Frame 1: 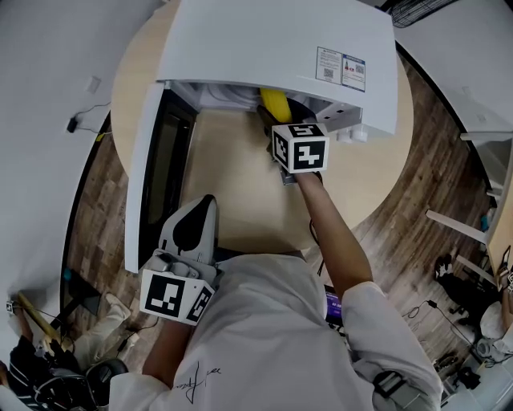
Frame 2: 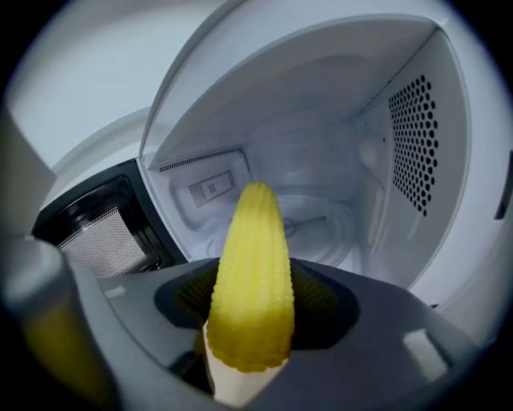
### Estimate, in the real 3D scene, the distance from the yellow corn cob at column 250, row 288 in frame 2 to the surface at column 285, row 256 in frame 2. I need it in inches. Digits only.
1.3

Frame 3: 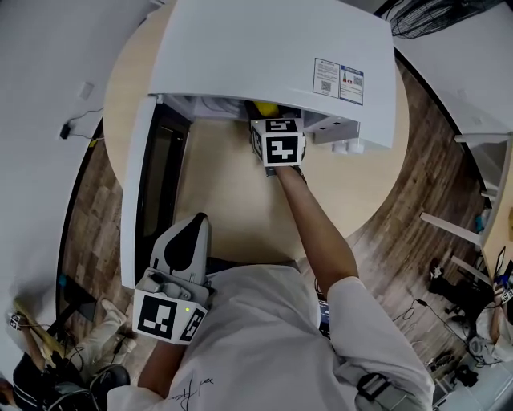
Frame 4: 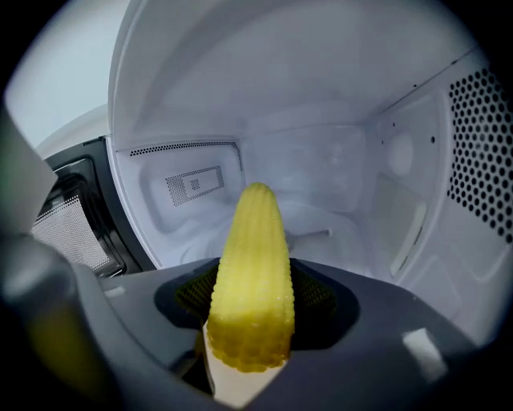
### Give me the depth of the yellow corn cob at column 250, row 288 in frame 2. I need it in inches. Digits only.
2.4

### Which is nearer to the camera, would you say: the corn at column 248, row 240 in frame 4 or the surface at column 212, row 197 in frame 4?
corn at column 248, row 240 in frame 4

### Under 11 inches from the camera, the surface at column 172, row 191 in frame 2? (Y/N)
Y.

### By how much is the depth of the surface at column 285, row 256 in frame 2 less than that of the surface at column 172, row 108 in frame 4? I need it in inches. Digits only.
0.8

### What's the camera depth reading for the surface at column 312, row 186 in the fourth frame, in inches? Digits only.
10.2

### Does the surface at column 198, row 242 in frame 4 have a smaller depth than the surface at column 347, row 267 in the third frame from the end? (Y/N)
N.

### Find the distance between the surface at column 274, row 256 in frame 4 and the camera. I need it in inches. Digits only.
3.0

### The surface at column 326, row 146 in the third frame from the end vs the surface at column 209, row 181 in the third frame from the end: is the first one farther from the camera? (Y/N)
N.

